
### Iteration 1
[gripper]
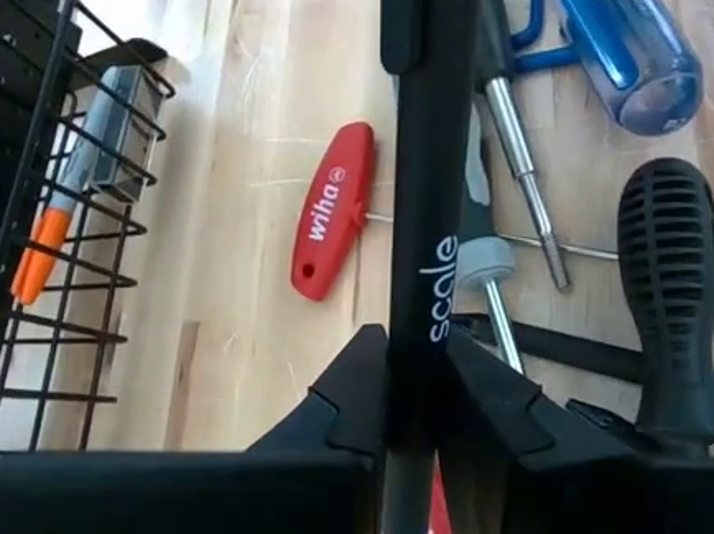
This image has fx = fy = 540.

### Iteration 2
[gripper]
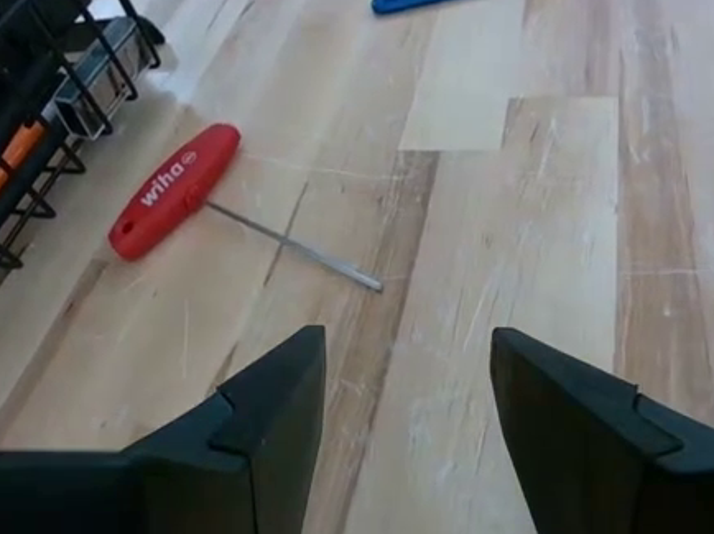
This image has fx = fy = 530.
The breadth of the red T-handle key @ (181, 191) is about three centimetres.
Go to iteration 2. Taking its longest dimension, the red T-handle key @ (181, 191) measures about eight centimetres.
